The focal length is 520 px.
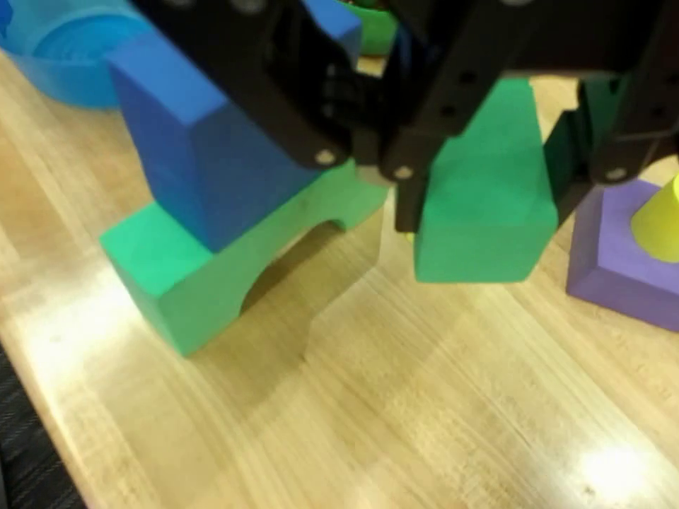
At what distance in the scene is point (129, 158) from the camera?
277 mm

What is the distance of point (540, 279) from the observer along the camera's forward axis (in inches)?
10.40

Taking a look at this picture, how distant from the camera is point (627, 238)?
241 mm

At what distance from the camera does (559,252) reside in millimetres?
271

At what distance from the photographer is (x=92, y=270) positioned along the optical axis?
244 millimetres

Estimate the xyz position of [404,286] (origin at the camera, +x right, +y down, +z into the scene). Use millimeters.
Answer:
(32, 16, 253)

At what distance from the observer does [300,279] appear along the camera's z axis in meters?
0.250

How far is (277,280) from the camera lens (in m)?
0.249

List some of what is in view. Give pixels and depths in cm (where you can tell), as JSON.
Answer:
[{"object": "purple block", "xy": [646, 278], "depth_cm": 23.1}, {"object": "green block", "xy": [486, 244]}]

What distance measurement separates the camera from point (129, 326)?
232 mm
